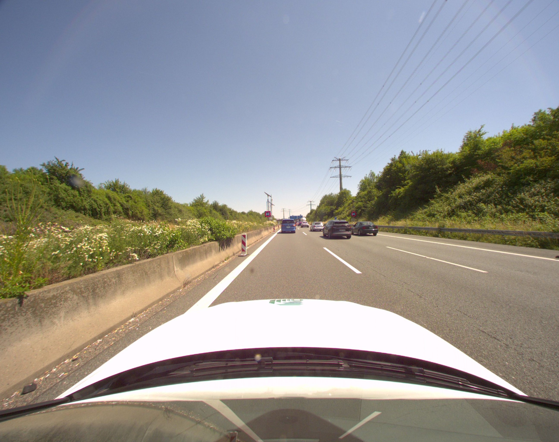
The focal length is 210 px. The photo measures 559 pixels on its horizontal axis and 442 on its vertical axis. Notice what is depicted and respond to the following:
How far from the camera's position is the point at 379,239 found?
52.9 feet

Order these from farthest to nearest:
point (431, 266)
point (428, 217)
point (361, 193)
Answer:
1. point (361, 193)
2. point (428, 217)
3. point (431, 266)

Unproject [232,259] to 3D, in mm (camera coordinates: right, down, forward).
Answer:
(-2076, 1599, 8531)

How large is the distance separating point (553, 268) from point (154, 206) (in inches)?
1994

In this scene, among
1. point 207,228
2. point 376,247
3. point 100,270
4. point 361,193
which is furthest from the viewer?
point 361,193

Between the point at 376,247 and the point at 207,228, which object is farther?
the point at 376,247

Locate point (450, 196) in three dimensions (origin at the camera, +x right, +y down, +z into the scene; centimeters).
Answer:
(1879, -261, 2352)

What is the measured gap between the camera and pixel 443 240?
14.7m

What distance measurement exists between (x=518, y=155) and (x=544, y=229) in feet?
38.0

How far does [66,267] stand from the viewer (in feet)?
9.43

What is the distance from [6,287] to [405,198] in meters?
40.0

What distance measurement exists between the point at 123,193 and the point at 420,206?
50031mm

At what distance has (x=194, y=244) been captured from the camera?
21.8 feet

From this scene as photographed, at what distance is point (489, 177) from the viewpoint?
19.7 m

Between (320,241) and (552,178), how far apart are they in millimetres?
18555

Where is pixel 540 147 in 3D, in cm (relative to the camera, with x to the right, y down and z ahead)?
(2137, -591, 1739)

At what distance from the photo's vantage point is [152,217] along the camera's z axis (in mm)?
43194

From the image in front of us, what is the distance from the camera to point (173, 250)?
17.1 feet

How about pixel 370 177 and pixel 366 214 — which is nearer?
pixel 366 214

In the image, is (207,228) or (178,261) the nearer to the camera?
(178,261)

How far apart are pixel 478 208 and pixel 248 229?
2039 cm

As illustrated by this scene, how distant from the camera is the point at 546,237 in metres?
10.4

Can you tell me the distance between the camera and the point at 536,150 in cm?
1788
